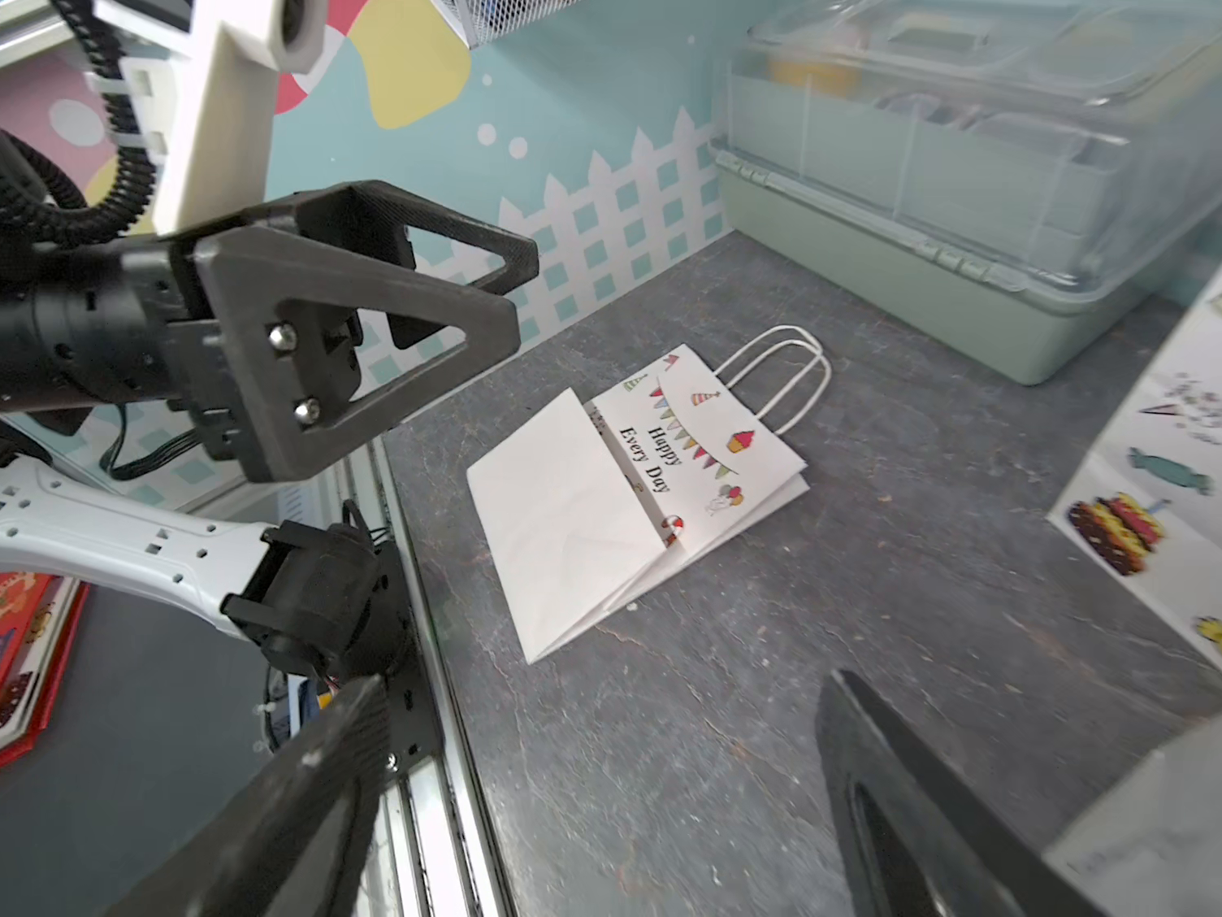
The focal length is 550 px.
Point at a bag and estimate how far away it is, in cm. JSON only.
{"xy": [625, 481], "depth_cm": 47.8}
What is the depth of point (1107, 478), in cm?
35.2
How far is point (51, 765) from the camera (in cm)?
47.8
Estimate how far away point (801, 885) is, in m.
0.32
